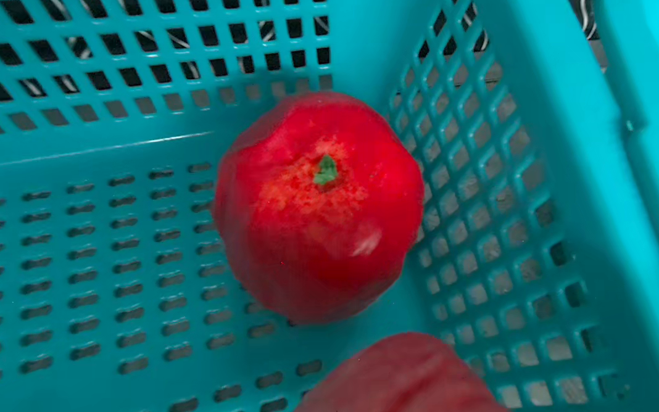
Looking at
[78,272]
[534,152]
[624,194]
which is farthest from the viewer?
[78,272]

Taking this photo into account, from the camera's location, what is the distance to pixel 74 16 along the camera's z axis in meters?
0.155

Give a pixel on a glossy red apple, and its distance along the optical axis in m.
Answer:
[317,206], 0.120 m

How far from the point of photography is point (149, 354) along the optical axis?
0.170 m

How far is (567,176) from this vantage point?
0.090 m

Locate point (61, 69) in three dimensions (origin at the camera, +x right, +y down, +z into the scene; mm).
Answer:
(-91, -45, 171)

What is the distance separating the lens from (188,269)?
0.594 feet

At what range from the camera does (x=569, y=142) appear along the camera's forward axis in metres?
0.088

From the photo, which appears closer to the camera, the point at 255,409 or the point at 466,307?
the point at 466,307

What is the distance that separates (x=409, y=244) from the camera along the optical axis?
0.425ft

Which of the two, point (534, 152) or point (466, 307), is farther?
point (466, 307)

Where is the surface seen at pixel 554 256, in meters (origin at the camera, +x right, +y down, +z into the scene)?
(0.061, 0.013, 0.102)

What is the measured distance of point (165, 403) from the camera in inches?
6.47

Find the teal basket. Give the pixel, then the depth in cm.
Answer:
(27, 249), 18.6 cm

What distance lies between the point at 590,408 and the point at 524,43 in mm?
88

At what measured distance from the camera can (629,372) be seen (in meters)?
0.078

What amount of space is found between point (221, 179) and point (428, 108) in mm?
74

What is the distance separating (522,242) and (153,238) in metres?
0.144

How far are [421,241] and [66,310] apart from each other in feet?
0.442
